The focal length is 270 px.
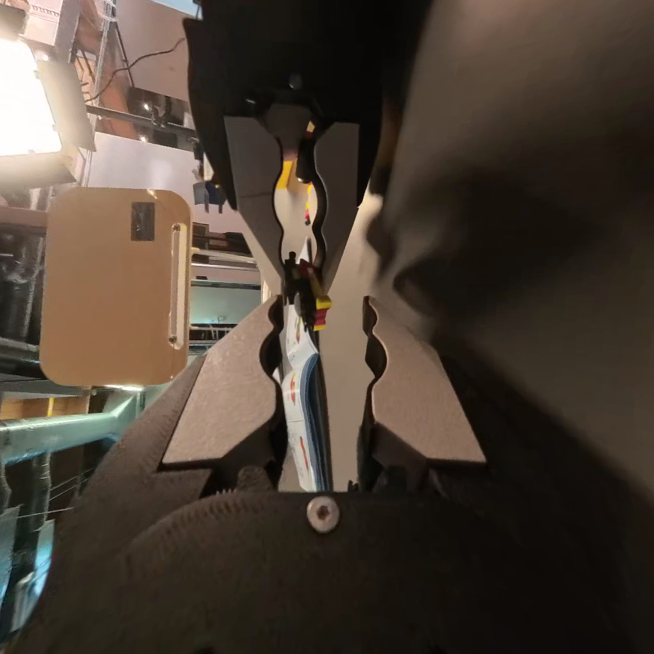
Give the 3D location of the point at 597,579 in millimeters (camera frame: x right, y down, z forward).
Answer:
(67, 63, 68)

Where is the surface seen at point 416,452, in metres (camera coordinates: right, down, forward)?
(0.021, 0.029, 0.064)

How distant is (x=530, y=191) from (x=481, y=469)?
3.30 inches

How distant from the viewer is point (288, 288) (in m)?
0.164

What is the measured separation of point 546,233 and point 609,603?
0.096 m

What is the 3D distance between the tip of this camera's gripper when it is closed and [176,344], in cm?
39.8

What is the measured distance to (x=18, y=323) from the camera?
2595mm

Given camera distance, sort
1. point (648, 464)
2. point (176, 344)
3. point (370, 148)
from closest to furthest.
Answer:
point (648, 464) → point (370, 148) → point (176, 344)

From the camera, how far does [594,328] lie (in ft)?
0.231

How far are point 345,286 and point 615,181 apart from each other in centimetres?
15.9

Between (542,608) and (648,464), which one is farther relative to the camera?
(648,464)

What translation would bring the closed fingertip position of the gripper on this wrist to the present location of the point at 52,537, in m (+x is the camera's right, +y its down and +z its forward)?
(-3.272, 2.527, 3.120)

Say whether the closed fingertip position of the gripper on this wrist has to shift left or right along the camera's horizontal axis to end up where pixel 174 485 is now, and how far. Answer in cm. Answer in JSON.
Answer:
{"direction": "left", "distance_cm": 3.2}

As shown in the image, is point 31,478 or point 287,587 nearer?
point 287,587

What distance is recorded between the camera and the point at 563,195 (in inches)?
3.06

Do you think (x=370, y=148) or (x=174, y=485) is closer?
(x=174, y=485)

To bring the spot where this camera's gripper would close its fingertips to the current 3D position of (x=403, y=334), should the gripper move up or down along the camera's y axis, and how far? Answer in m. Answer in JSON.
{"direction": "down", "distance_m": 0.018}

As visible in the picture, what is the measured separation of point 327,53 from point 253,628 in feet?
0.616

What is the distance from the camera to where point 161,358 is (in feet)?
1.527

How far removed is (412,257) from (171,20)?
699.8cm

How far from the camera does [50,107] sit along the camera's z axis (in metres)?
0.658

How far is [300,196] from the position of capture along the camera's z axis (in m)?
0.350

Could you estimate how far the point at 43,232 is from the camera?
7.957ft

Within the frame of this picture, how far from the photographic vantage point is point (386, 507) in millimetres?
51

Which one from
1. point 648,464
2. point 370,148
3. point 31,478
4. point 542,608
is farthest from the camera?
point 31,478

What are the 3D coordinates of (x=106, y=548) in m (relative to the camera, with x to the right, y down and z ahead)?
(-0.039, 0.039, 0.049)

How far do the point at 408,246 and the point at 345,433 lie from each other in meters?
0.143
